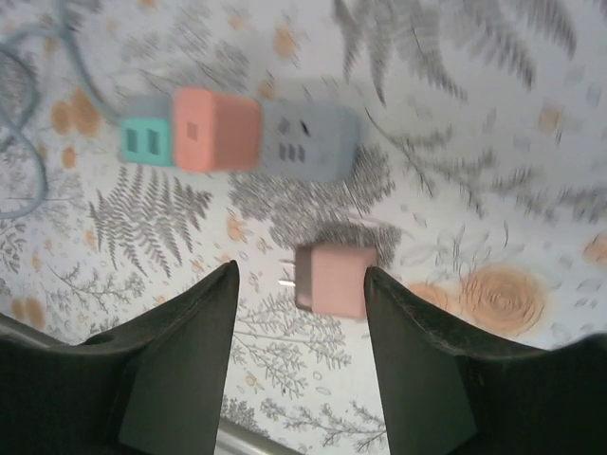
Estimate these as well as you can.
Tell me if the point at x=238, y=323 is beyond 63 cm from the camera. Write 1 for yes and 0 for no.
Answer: 0
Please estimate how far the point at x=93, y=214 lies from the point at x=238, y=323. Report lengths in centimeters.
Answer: Best guess: 18.9 cm.
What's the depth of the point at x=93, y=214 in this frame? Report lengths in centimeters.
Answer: Roughly 35.9 cm.
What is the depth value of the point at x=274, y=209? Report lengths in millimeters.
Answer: Its depth is about 258 mm.
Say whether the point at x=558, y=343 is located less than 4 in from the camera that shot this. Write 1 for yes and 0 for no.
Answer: 0
